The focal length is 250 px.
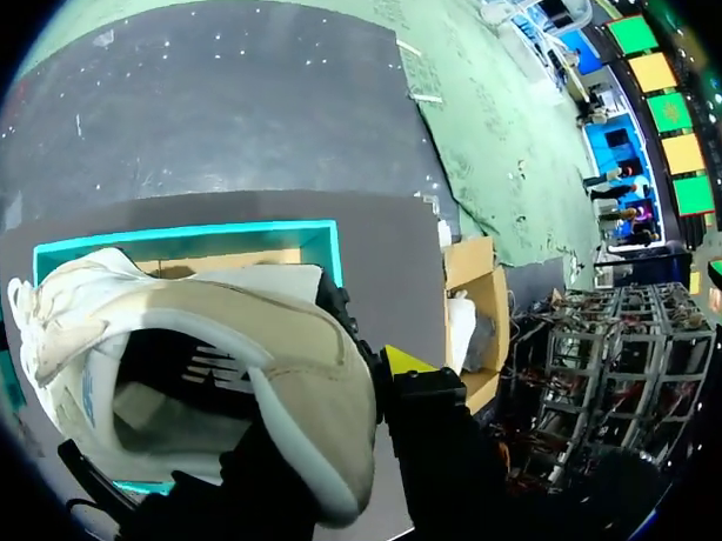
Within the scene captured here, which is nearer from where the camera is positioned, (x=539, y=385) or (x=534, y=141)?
(x=539, y=385)

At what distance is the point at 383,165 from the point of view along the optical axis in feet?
4.522

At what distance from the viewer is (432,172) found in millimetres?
1545

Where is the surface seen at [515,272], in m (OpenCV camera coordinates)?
(1.382, 0.031, 1.929)

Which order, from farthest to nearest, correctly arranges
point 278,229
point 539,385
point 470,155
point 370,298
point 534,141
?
point 534,141 > point 470,155 > point 539,385 > point 370,298 > point 278,229

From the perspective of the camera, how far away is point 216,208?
301 millimetres

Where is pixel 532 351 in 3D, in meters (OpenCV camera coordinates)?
(1.768, 0.863, 2.050)

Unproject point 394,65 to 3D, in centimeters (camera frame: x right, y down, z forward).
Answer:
(26.3, -161.1, 146.3)

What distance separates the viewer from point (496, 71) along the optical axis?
2.211 metres

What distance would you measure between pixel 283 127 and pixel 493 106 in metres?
2.283

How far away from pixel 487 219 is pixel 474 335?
3.274ft

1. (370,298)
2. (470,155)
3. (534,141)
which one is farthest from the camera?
(534,141)

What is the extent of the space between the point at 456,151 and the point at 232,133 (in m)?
1.534

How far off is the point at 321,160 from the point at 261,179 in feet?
1.100

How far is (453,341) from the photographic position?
1047 mm

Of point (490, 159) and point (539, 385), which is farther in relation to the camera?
point (490, 159)

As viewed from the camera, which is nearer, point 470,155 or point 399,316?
point 399,316

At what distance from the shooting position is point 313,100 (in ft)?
3.900

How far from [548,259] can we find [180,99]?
3.624 m

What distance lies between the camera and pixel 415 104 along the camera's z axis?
1.525 meters

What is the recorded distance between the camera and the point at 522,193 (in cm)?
208.7

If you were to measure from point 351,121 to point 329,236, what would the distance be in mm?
1353

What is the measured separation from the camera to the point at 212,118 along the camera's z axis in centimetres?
94.4
